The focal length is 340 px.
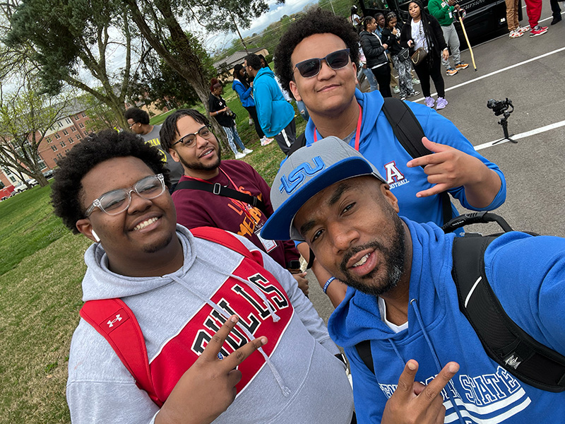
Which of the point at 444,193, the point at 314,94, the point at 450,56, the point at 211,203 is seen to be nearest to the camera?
the point at 444,193

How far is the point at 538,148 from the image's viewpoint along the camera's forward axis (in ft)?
14.7

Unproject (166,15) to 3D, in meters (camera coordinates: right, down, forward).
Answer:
(-3.41, -5.75, 10.09)

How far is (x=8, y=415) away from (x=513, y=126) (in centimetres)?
783

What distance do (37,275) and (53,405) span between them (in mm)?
6378

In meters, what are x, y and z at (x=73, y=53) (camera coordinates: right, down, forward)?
(-7.18, -5.43, 11.79)

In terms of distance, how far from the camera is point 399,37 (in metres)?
8.34

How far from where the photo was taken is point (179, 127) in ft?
9.34

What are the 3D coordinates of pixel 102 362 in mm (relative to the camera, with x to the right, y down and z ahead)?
(-632, 528, 1205)

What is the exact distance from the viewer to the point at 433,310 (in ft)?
3.59

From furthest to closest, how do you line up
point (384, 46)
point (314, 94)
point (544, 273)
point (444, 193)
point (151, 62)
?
point (151, 62) → point (384, 46) → point (314, 94) → point (444, 193) → point (544, 273)

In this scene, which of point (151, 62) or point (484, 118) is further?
point (151, 62)

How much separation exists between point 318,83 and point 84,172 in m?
1.32

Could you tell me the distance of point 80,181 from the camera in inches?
63.7

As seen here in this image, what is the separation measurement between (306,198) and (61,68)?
1332 centimetres

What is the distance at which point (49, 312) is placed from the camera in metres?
6.59

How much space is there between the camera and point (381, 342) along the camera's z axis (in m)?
1.21

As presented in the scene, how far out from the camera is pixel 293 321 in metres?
1.74

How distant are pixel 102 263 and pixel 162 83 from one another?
52.3 ft

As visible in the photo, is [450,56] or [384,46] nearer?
[384,46]

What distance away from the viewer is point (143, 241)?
1.54 metres

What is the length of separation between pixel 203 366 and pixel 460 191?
1384 millimetres

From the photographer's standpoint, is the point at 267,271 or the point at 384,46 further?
the point at 384,46
